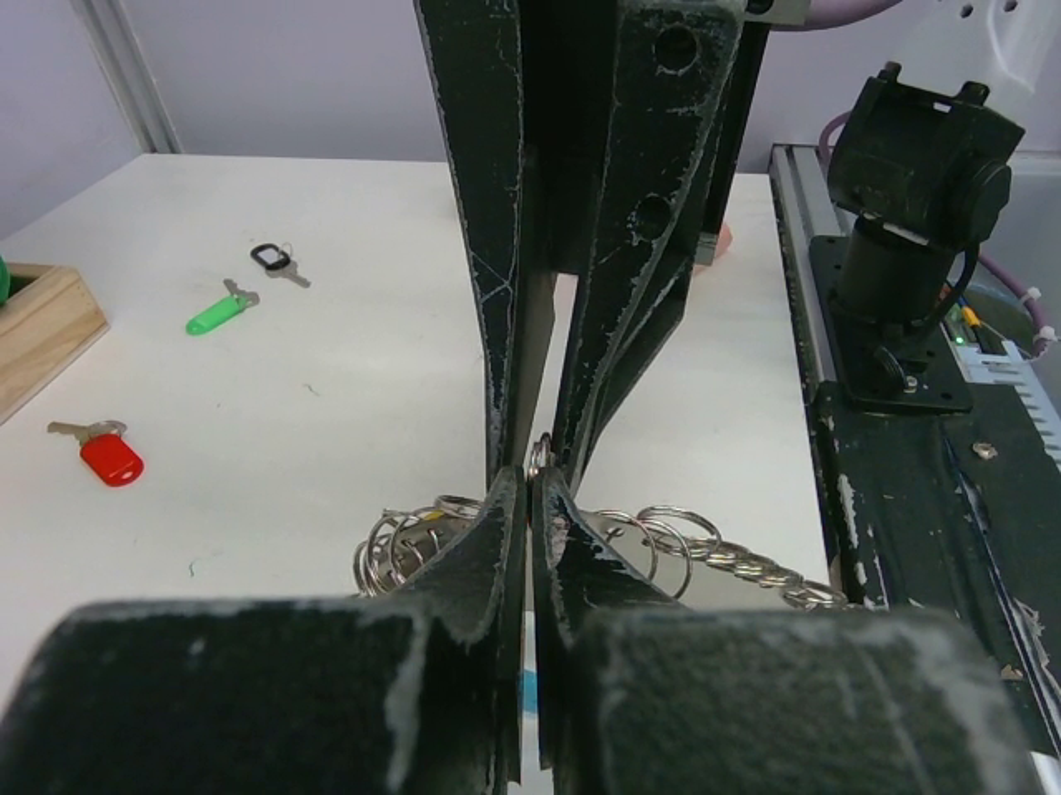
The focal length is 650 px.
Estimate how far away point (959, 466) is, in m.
0.339
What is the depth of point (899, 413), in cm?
37.1
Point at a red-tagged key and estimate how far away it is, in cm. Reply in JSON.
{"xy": [108, 456], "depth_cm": 37.2}
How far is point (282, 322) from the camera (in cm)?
47.5
